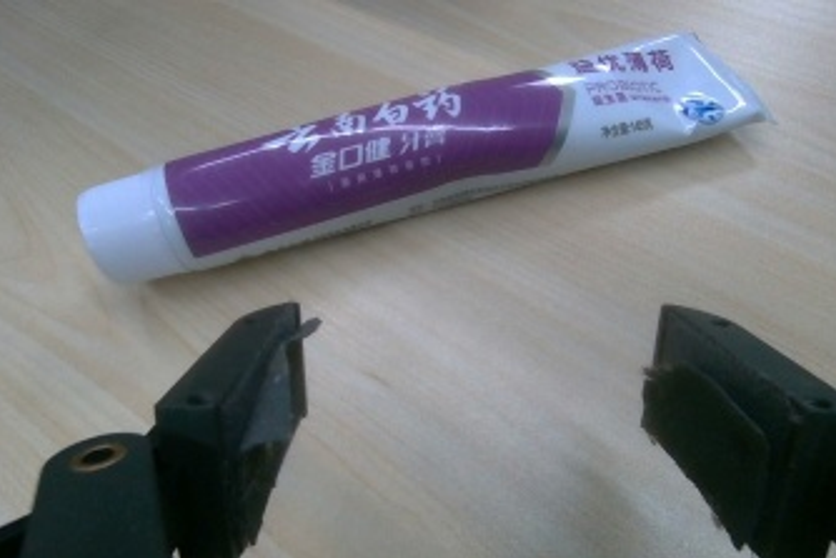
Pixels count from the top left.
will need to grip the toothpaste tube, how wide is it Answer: ~1.2 in
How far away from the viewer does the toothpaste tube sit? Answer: ~5.6 in
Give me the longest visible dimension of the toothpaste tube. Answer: ~7.5 in
